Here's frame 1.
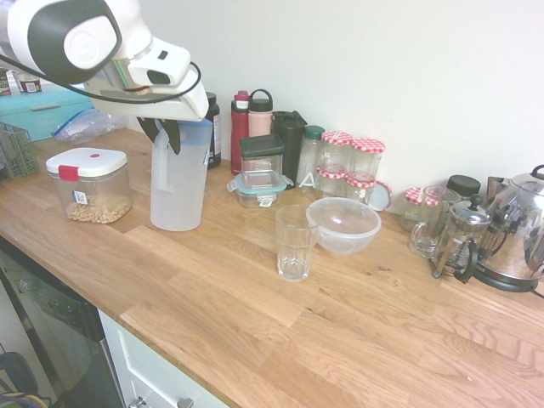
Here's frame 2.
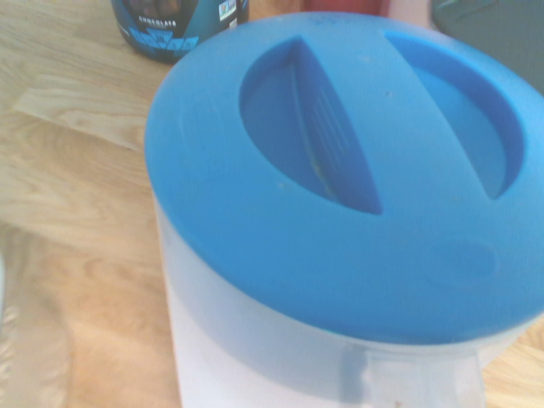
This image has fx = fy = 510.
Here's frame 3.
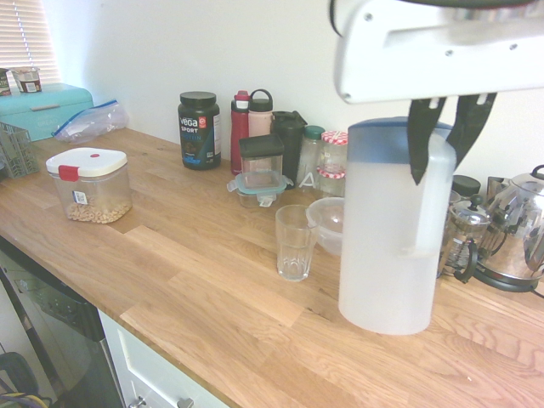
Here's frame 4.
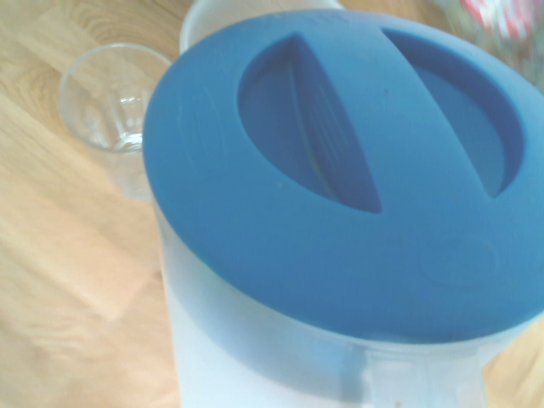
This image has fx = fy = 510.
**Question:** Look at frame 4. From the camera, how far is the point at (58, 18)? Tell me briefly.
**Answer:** 20.8 in or so.

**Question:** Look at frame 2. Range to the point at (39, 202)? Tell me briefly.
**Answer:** Roughly 16.8 in.

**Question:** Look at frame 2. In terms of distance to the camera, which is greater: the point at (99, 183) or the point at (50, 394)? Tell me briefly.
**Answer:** The point at (99, 183) is farther.

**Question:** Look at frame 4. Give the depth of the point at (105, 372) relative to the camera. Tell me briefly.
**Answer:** 17.5 in from the camera.

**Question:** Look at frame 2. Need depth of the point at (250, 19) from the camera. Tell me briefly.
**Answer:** Estimated at 21.2 in.

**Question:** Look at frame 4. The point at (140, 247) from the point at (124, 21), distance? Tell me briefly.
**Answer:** It comes to 9.4 in.

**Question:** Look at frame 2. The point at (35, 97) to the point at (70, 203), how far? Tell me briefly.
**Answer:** It comes to 4.8 in.

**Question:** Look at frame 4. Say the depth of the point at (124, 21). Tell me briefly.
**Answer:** Approximately 21.1 in.

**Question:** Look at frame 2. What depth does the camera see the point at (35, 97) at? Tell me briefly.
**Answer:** About 18.8 in from the camera.

